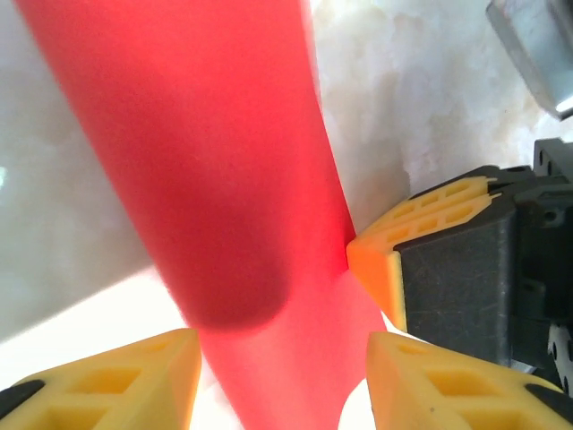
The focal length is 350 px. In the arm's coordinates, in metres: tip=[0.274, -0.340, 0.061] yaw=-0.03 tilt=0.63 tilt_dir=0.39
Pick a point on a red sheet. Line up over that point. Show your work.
Red sheet: at (192, 96)
Going straight down, the gripper lands at: (217, 289)
Offset right in the image ≈ -0.007 m
Offset up in the image ≈ 0.068 m
Image right, in the arm's axes = (cos(yaw), sin(yaw)) = (cos(-0.03), sin(-0.03)) = (1.000, -0.030)
Image up, in the arm's axes = (-sin(yaw), cos(yaw)) = (0.030, 1.000)
Move = offset right × image right + offset up × image up = -0.007 × (1.000, -0.030) + 0.068 × (0.030, 1.000) = (-0.005, 0.068) m
New position = tip + move = (0.274, -0.340) + (-0.005, 0.068) = (0.269, -0.272) m
Distance to move = √((-0.005)² + 0.068²) = 0.068 m
Already lined up (within 0.02 m)? 0.068 ≥ 0.02, so no
